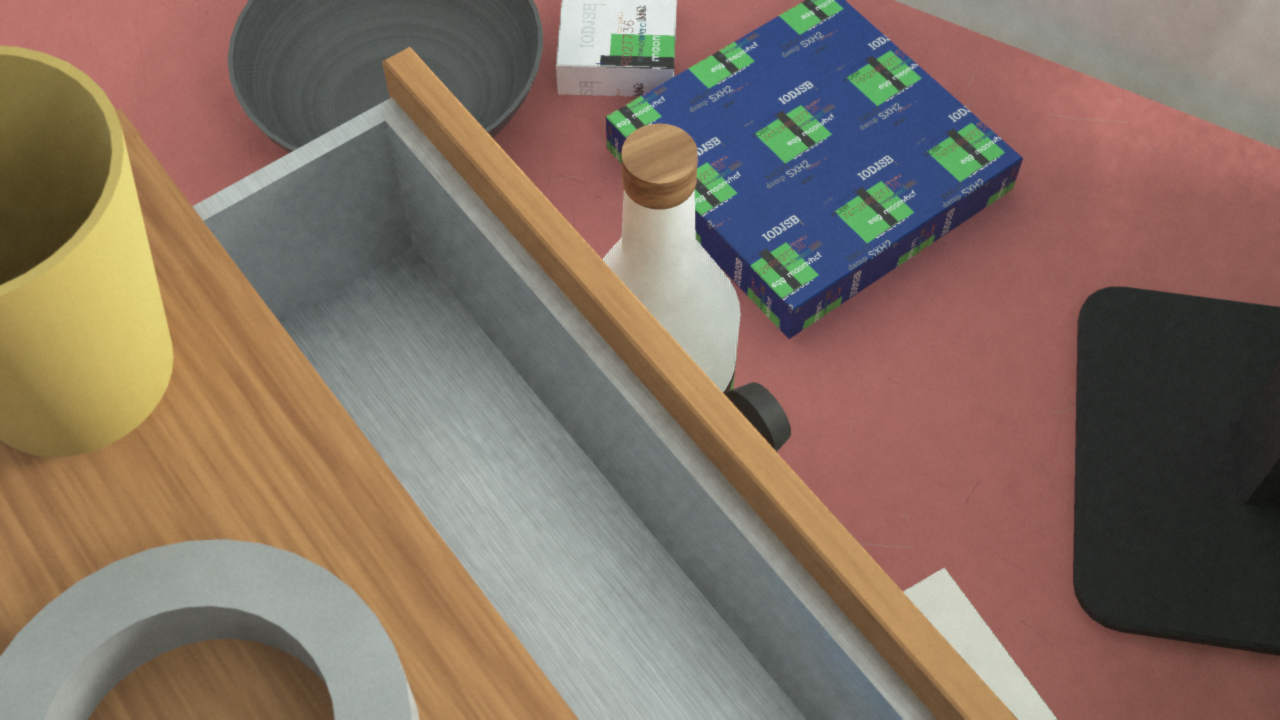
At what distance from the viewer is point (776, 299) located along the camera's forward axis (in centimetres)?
90.0

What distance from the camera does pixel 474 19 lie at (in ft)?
3.351

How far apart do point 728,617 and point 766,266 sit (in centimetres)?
38.7

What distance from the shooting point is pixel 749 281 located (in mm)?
918

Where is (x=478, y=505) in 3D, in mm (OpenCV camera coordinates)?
(-61, 55, 580)

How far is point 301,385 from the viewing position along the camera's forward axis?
47.3 cm

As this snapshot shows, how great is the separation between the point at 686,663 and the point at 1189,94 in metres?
0.659

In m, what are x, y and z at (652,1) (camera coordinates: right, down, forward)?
(0.008, -0.237, 1.019)

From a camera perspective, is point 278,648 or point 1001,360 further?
point 1001,360

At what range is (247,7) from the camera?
977 millimetres

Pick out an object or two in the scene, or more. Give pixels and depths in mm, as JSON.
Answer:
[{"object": "bowl", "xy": [345, 46], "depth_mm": 1026}]

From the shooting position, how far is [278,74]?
99.5 centimetres

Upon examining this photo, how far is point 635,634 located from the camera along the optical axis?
1.815 feet

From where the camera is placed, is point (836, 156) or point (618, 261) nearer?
point (618, 261)

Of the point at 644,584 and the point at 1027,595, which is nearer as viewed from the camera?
the point at 644,584

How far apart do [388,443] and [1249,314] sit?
562 mm

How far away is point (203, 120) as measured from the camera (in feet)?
3.297

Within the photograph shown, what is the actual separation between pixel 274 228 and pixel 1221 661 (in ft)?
1.784
